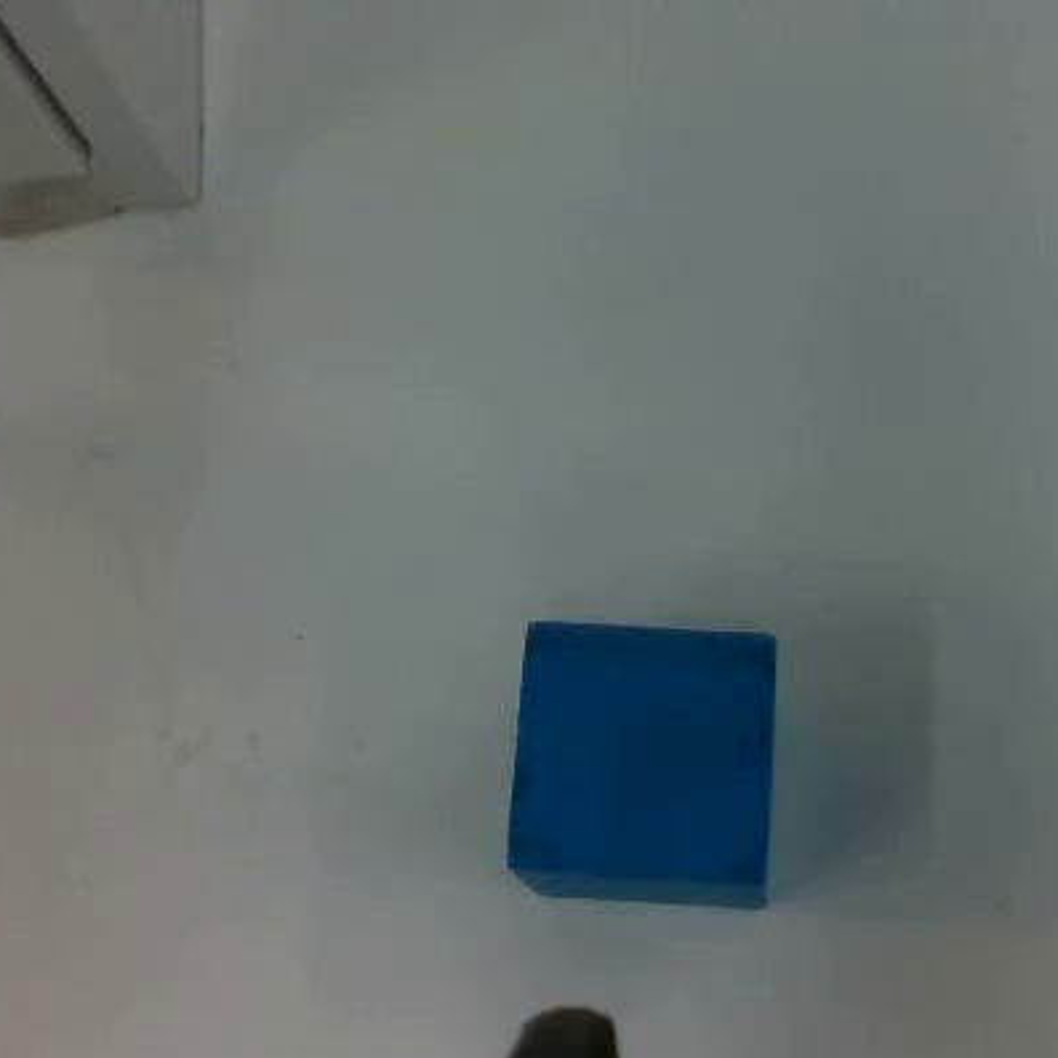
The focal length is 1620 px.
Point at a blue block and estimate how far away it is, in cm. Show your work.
Pixel: (646, 726)
Edge pixels: (519, 756), (772, 771)
Span in pixels = sqrt((772 - 519)^2 + (771 - 756)^2) = 253 px
Real span: about 4.9 cm
Depth = focal length * real span / span in pixels = 1620 * 4.9 / 253 = 31.4 cm
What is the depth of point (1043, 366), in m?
0.385
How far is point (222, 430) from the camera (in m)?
0.392
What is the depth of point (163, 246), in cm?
40.6
